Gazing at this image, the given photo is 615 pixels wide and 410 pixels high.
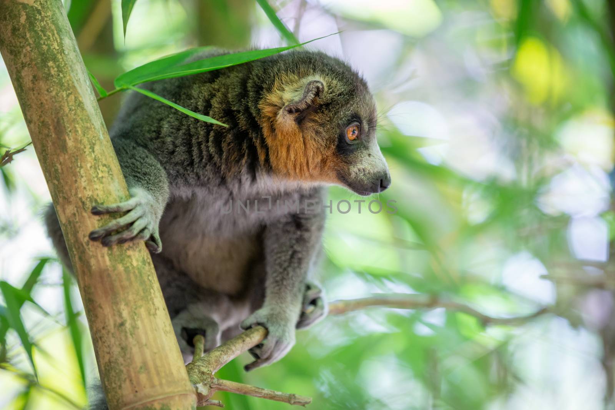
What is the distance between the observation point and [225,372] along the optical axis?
3.36 metres

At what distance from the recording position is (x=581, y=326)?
15.6ft

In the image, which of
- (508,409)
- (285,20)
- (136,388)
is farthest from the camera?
(508,409)

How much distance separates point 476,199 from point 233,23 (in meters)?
2.85

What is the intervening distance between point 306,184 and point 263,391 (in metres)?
1.49

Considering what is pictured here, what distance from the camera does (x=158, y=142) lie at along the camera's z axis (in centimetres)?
284

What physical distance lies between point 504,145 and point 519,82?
0.97 metres

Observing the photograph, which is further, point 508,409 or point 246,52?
point 508,409

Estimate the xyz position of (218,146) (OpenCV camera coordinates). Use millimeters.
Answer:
(-472, -309, 2936)

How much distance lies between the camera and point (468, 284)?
589cm

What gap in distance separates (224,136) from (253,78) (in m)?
0.38

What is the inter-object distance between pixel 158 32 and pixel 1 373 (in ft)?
12.7

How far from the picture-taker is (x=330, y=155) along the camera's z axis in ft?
10.1

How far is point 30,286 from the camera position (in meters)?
3.05

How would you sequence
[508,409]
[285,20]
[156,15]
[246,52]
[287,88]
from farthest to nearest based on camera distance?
[156,15] > [508,409] > [285,20] > [287,88] > [246,52]

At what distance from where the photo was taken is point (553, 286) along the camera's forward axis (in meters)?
5.19

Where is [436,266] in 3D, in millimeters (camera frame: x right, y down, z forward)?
(1188, 565, 5102)

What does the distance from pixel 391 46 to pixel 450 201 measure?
2294 millimetres

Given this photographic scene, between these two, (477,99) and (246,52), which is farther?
(477,99)

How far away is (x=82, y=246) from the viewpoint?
1.78m

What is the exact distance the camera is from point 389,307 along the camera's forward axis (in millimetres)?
3676

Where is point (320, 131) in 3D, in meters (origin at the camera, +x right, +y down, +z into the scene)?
(0.07, -0.41, 3.05)

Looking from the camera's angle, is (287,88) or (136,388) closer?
(136,388)
